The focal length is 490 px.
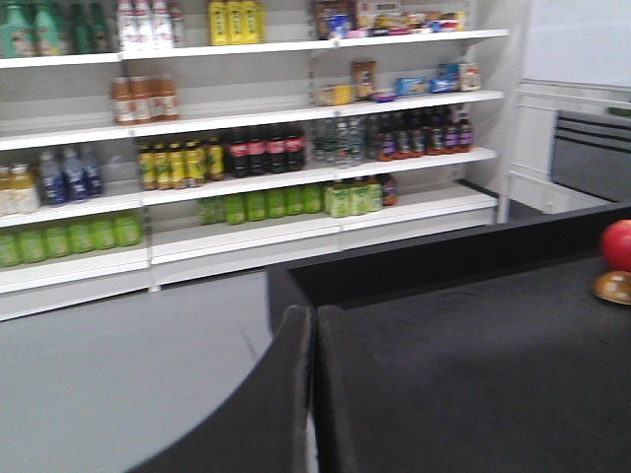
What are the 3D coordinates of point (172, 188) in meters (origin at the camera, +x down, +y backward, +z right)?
(-0.143, -2.198, -0.632)

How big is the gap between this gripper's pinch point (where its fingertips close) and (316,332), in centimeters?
2.0

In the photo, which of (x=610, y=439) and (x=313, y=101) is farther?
(x=313, y=101)

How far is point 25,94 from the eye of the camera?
6.922 feet

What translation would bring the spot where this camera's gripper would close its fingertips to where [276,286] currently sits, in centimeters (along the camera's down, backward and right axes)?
(5.3, -49.4, -4.6)

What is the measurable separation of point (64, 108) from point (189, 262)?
0.875m

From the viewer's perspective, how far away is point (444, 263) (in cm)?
72.0

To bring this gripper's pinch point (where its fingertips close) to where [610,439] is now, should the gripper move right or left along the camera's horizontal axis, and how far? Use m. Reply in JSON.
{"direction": "right", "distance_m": 0.273}

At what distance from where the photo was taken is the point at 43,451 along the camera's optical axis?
1.348 meters

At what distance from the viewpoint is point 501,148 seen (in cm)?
253.8

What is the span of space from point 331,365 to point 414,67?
2.744 m

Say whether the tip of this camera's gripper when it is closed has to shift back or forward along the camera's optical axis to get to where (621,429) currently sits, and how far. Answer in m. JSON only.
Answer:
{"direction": "forward", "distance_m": 0.338}

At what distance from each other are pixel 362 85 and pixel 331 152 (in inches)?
14.40

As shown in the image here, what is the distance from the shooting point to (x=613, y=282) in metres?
0.673

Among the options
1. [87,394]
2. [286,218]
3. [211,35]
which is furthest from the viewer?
[286,218]

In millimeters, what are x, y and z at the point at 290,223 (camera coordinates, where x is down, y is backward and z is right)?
(13, -2440, -114)

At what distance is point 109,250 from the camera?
7.344 ft

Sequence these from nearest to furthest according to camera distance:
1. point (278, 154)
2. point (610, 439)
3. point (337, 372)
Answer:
1. point (337, 372)
2. point (610, 439)
3. point (278, 154)

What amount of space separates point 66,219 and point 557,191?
208.2cm

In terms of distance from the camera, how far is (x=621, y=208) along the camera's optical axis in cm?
81.2

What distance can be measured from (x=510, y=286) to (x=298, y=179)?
1.643 metres

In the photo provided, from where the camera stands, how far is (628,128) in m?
1.644

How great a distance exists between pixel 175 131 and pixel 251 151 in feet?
1.183

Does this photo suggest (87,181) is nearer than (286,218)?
Yes

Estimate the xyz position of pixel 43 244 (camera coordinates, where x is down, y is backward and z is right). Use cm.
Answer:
(10.6, -214.9, -117.1)

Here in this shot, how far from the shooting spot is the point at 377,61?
2558 millimetres

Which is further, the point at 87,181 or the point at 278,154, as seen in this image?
the point at 278,154
